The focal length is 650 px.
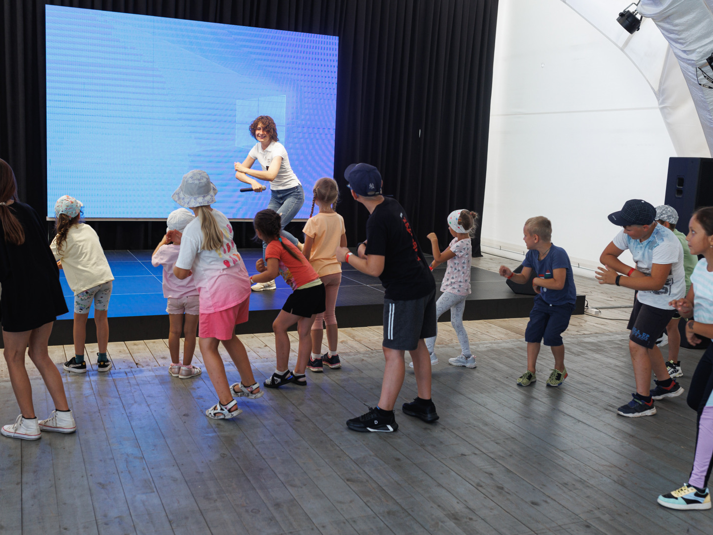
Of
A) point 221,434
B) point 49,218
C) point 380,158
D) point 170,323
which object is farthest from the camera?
point 380,158

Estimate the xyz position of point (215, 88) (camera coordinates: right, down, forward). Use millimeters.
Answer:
(-1697, -2143, 7740)

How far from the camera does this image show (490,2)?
376 inches

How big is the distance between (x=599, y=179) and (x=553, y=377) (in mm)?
4866

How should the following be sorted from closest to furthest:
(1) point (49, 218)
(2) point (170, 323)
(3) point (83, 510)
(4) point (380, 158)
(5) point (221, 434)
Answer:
(3) point (83, 510)
(5) point (221, 434)
(2) point (170, 323)
(1) point (49, 218)
(4) point (380, 158)

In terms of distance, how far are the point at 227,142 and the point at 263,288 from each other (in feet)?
9.48

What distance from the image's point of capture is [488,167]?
10161 millimetres

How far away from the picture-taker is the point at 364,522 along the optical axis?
2303mm

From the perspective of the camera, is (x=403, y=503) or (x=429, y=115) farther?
(x=429, y=115)

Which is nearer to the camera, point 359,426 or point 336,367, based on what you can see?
point 359,426

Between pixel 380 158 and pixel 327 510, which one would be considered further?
pixel 380 158

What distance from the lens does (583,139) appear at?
832cm

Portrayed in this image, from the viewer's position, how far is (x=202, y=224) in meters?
2.94

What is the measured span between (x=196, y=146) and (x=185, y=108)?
17.9 inches

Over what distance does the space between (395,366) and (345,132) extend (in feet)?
20.4

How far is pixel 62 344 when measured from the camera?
434 cm

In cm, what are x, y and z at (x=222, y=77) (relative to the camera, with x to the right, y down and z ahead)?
(-162, -228, 776)

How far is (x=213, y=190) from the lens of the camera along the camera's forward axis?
3.01 m

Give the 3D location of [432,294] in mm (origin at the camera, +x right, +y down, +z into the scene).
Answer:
(368, 128, 3140)

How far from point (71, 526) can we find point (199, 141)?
615 centimetres

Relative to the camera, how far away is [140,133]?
24.5 ft

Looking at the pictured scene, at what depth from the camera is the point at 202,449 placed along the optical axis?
2833 millimetres

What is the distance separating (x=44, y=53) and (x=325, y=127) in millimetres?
3378
